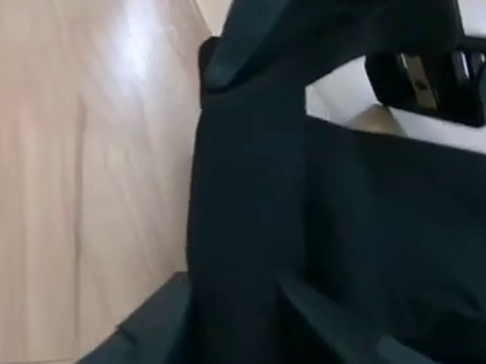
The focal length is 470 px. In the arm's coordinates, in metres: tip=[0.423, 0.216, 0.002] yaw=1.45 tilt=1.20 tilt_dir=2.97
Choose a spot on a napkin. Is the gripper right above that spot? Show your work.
Napkin: at (241, 258)
Spot straight below the gripper: (234, 287)
Error right in the picture ≈ 0.000 m
Error up in the picture ≈ 0.002 m
Picture right, in the arm's axes = (cos(yaw), sin(yaw)) = (cos(1.45), sin(1.45)) = (0.121, 0.993)
Picture up, in the arm's axes = (-sin(yaw), cos(yaw)) = (-0.993, 0.121)
Move = error right * picture right + error up * picture up = 0.000 * (0.121, 0.993) + 0.002 * (-0.993, 0.121) = (-0.002, 0.000) m
New position = tip + move = (0.423, 0.216) + (-0.002, 0.000) = (0.421, 0.216) m
Distance to move = sqrt((-0.002)^2 + 0.000^2) = 0.002 m
Lined up (within 0.02 m)? 0.002 < 0.02, so yes
